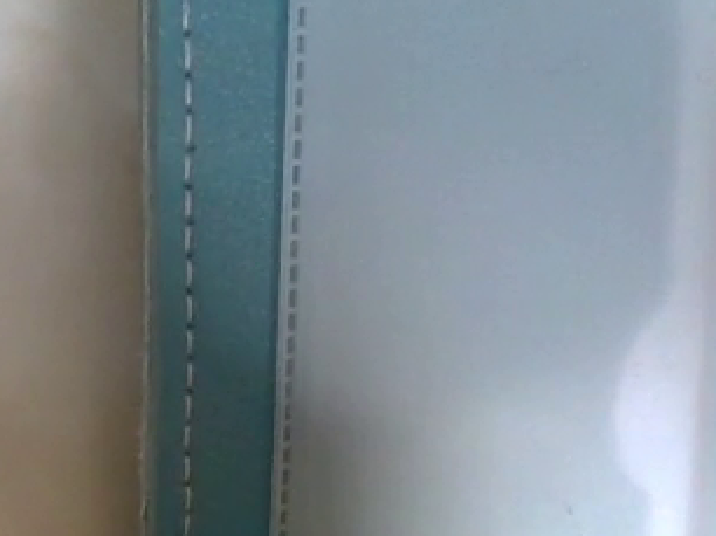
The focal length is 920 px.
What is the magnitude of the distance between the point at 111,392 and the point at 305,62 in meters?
0.036

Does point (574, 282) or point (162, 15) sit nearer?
point (162, 15)

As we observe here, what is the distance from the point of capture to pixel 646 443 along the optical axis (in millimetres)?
112

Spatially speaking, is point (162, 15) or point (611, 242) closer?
point (162, 15)

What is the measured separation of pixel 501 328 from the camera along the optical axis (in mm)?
101

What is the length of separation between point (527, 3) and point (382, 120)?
0.067 feet

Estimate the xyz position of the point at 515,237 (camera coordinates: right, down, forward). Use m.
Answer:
(0.016, -0.003, 0.101)

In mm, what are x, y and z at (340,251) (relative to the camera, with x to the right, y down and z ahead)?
(-2, -1, 90)

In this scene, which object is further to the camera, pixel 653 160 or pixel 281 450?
pixel 653 160

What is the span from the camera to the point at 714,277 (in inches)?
4.50

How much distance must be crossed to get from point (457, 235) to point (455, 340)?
0.036 feet

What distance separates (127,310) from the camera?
86mm

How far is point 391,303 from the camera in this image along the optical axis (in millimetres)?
93

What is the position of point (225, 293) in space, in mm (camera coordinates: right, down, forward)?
(-12, 2, 83)

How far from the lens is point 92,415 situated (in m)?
0.085

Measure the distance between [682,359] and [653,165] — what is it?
0.023 metres

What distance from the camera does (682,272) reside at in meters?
0.112

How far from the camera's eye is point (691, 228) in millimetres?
112

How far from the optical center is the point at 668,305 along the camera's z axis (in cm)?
11.2
